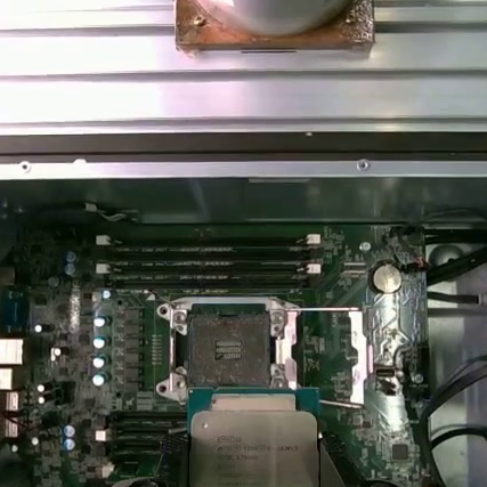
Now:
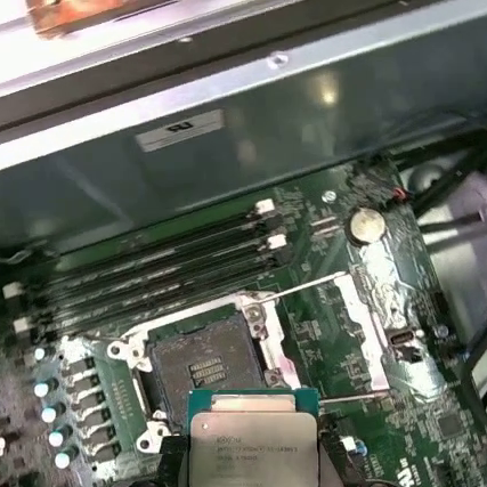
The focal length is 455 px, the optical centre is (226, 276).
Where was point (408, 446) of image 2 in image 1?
[363, 457]
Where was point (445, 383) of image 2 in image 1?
[407, 419]
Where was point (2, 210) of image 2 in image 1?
[133, 187]
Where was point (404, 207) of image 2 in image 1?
[420, 273]
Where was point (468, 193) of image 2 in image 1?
[475, 278]
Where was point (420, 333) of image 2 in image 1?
[400, 374]
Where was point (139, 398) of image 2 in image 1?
[171, 353]
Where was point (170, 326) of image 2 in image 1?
[210, 306]
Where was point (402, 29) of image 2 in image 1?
[446, 170]
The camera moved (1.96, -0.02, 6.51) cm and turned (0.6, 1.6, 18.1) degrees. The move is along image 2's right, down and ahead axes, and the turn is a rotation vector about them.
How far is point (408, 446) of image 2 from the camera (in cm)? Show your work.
In image 1: (363, 457)
Lens distortion: small
Corrected for the turn = (363, 457) rotated by (-0.6, -1.6, -18.1) degrees = (400, 411)
Disparity in y = 411 − 446 = -35 px
Pixels from centre = 411 − 276 = 135 px
Depth = (focal length × move down − pixels from centre × move ahead) / disparity = (455 × (-0.02) − 135 × 6.51) / (-35) = (-9.1 − 878.85) / (-35) = -887.95 / (-35) = 25.4 cm
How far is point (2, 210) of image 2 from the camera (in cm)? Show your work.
In image 1: (133, 187)
Lens distortion: small
Corrected for the turn = (133, 187) rotated by (-0.6, -1.6, -18.1) degrees = (98, 227)
Disparity in x = 98 − 2 = 96 px
Pixels from centre = 98 − 226 = -128 px
Depth = (focal length × move right − pixels from centre × move ahead) / disparity = (455 × 1.96 − (-128) × 6.51) / 96 = (891.8 − (-833.28)) / 96 = 1725.08 / 96 = 18.0 cm
